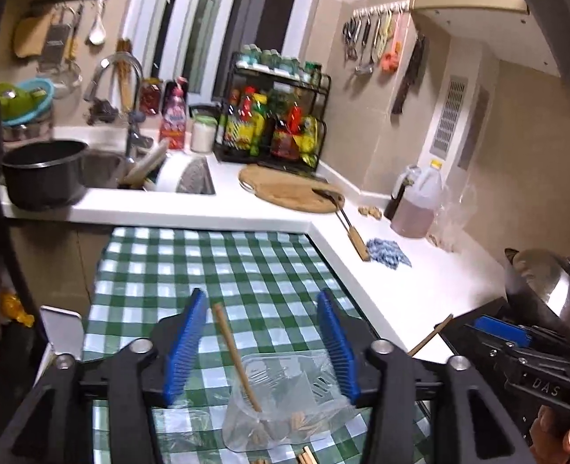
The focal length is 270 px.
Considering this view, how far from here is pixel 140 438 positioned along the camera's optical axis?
0.041m

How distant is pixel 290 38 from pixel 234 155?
619 millimetres

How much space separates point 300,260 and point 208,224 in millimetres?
229

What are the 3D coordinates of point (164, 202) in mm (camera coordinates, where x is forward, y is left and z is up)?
(604, 285, 71)

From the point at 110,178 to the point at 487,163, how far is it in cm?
122.7

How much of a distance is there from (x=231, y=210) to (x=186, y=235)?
0.126 metres

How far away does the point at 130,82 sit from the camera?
0.834m

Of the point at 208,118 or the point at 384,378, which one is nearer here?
the point at 384,378

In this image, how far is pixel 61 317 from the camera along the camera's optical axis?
0.564m

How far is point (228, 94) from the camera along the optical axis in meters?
0.909

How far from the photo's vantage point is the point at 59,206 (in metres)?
0.441

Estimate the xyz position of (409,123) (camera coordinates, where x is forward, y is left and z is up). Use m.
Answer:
(0.778, -0.413, 0.347)

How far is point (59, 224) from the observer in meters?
0.475

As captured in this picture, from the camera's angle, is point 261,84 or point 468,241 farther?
point 261,84

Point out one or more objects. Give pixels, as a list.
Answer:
- clear cup [285,398]

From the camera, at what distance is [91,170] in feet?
2.237

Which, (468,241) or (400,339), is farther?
(468,241)

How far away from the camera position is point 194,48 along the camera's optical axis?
0.916 metres
